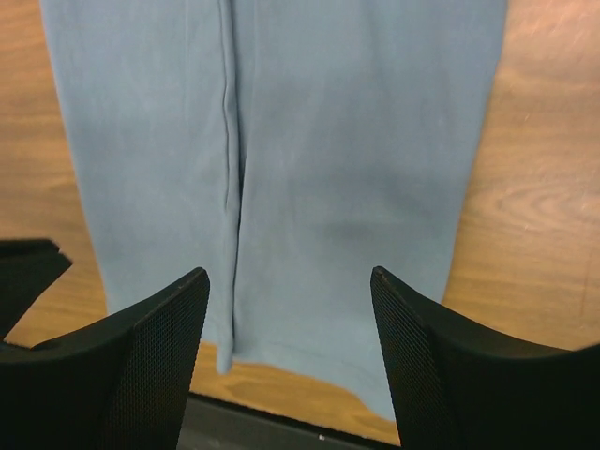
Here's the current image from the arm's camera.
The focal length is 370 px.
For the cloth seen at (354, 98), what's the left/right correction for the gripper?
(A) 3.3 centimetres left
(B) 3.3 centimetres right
(B) 3.3 centimetres right

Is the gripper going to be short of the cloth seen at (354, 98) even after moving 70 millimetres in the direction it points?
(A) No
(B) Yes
(B) Yes

